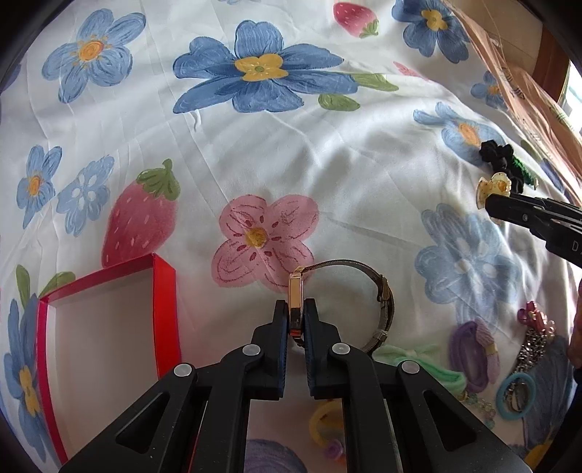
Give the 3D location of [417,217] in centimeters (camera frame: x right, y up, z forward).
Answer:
(8.3, 2.1, 13.5)

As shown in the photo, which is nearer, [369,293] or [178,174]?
[369,293]

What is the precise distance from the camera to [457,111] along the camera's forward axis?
0.740 ft

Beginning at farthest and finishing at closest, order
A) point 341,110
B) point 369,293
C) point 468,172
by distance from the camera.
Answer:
point 341,110 > point 468,172 > point 369,293

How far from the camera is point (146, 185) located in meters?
0.170

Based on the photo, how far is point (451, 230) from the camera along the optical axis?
0.424ft

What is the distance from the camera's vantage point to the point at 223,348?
109 millimetres

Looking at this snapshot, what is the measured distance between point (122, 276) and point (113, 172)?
15.2 cm

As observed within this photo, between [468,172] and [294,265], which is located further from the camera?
[468,172]

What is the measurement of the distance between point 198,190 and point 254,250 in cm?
7.2

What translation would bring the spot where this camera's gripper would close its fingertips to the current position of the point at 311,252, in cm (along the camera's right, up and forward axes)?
(1.1, 3.2, 0.0)

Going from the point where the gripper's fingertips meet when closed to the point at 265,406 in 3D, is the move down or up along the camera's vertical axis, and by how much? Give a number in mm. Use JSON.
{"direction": "down", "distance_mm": 45}

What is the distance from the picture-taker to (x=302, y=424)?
86mm

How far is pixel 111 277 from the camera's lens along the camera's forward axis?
12.2 centimetres

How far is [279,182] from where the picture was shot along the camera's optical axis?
15.5cm

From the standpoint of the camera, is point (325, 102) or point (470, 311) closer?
point (470, 311)

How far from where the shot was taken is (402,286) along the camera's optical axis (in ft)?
0.379

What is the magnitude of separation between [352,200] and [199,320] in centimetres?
12.2

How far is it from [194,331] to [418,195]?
17.4 cm

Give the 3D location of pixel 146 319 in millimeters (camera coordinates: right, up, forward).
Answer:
(-95, -46, 116)

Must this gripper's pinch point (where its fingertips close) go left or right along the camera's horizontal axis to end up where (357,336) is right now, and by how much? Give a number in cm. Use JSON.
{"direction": "right", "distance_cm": 3.3}

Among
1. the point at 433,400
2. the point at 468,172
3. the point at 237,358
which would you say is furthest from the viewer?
the point at 468,172

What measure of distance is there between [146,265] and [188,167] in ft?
0.308

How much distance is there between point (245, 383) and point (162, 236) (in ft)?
0.421

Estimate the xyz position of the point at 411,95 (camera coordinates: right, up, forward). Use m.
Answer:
(0.172, 0.223, 0.239)

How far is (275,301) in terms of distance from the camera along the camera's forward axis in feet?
0.396

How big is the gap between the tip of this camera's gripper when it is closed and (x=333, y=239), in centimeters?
4.6
